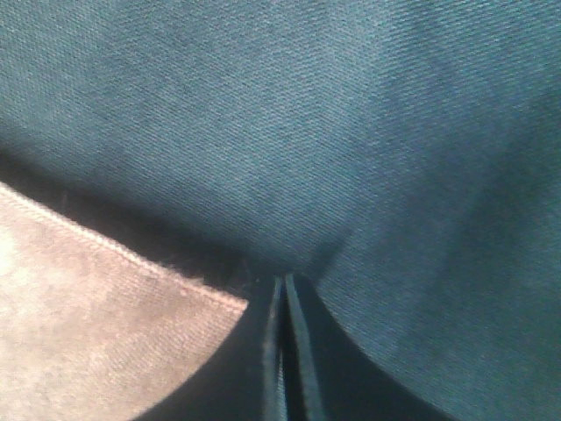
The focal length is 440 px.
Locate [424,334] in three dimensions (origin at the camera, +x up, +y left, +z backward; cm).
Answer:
(-5.0, -5.2, -16.0)

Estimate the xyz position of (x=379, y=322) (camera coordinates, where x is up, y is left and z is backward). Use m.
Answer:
(-0.046, -0.036, -0.160)

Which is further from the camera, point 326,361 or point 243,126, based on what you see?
point 243,126

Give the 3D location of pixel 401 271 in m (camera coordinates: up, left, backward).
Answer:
(-0.027, -0.043, -0.157)

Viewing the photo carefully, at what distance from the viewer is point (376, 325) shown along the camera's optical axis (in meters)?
0.160

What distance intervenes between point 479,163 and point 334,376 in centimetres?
10.7

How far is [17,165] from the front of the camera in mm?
159

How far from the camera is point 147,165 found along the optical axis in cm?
15.6

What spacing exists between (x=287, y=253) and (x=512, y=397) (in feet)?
0.321

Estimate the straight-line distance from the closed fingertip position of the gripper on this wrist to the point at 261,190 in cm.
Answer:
4.8

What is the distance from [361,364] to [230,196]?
9.0 cm

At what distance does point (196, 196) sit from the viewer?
15.6cm

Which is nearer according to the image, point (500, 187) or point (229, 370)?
point (229, 370)

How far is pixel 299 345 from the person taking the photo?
8.4 cm

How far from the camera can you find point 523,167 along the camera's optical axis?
0.495 feet

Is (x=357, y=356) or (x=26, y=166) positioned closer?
(x=357, y=356)

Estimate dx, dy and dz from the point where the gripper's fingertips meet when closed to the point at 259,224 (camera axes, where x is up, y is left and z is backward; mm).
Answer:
(21, 8, -36)

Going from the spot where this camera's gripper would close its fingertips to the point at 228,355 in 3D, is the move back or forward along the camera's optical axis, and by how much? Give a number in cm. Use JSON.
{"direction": "back", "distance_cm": 4.1}

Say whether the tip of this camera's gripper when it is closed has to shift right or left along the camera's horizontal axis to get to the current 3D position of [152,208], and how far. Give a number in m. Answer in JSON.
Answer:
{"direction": "left", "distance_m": 0.046}

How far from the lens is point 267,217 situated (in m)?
0.156

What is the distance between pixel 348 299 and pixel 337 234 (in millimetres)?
24

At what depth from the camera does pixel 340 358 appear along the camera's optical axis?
7.8 cm

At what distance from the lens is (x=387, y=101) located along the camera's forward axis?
0.150 metres

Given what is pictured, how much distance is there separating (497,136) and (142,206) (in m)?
0.126

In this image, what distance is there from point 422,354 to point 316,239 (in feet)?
0.188
